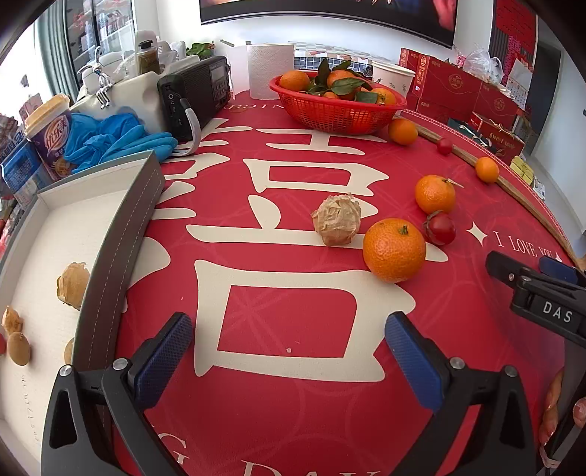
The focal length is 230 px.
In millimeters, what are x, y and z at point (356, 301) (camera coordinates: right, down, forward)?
(35, 34, 118)

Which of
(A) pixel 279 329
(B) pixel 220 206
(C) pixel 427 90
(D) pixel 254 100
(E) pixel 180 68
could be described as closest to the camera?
(A) pixel 279 329

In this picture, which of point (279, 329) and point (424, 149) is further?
point (424, 149)

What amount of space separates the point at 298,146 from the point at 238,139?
0.068 meters

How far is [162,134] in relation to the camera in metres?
0.201

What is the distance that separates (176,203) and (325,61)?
0.675 feet

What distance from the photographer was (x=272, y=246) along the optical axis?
5.53 inches

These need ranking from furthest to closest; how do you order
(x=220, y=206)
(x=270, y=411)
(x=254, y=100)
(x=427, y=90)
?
(x=427, y=90), (x=254, y=100), (x=220, y=206), (x=270, y=411)

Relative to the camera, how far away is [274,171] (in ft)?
0.619

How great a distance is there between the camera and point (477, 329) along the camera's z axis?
102mm

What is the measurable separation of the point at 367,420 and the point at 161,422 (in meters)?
0.102

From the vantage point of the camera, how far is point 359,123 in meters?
0.211

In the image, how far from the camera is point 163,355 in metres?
0.072

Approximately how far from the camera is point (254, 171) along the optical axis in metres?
0.189

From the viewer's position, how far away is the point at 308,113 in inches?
8.42

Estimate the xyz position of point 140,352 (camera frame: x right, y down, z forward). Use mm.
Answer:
(-59, 43, 65)

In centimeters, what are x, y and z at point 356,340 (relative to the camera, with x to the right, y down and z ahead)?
(3.3, 5.2, 10.4)

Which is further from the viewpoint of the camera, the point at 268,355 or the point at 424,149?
the point at 424,149

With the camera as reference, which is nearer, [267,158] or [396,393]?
[396,393]

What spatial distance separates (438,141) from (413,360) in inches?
10.63

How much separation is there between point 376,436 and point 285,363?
0.199ft

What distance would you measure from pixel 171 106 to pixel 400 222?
0.802 ft

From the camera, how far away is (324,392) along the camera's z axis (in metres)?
0.088
